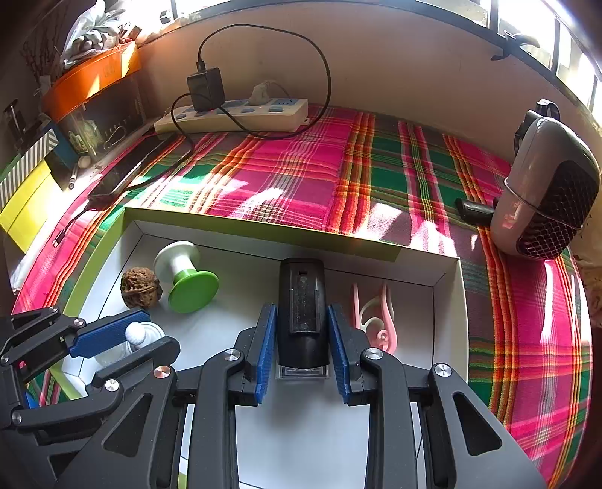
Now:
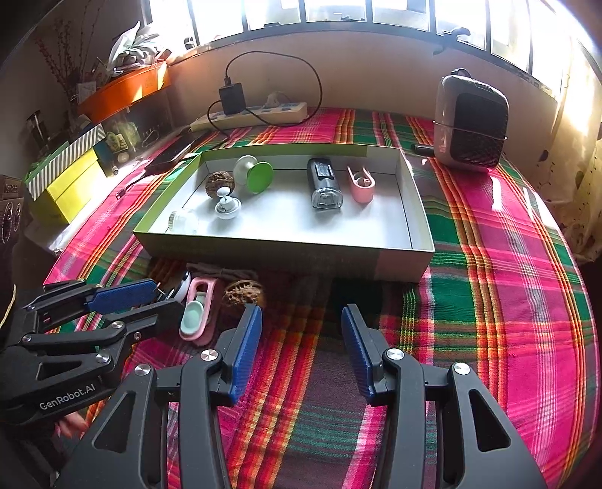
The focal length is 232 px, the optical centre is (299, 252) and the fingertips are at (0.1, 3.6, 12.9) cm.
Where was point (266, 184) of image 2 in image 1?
[207, 299]
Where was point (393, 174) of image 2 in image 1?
[431, 286]
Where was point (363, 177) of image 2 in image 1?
[378, 322]
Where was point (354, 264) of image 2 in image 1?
out of view
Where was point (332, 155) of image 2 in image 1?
[330, 252]
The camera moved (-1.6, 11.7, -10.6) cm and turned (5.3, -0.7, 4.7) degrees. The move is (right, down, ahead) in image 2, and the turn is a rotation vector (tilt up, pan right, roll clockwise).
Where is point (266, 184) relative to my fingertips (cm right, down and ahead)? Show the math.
In image 1: (207, 299)
Lens distortion: small
With the camera's turn undone = (207, 299) rotated by (-5.3, 0.7, -4.7) degrees = (213, 329)
Parallax in y = 329 - 184 = 145 px
Pixels from centre = 329 - 252 = 77 px
Depth = (focal length · move down - pixels from centre · move ahead) / parallax = (232 · 11.7 - 77 · (-10.6)) / 145 = (2714.4 - (-816.2)) / 145 = 3530.6 / 145 = 24.3 cm
Right of the camera ≈ -3.5 cm
Down from the camera ≈ -7.4 cm
Offset = (right, down, depth) - fingertips = (-3.5, -7.4, 24.3) - (0.1, 3.6, 12.9) = (-3.6, -11.0, 11.4) cm
Between the fingers? no
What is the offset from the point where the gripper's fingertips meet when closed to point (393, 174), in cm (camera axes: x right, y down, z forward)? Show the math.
In image 1: (431, 286)
Lens distortion: too large to triangulate
Depth by eye ≈ 23.8 cm
Right of the camera ≈ 10.7 cm
Down from the camera ≈ -8.9 cm
Offset = (right, down, depth) - fingertips = (10.7, -8.9, 23.8) - (0.1, 3.6, 12.9) = (10.6, -12.5, 10.9) cm
Between the fingers? no
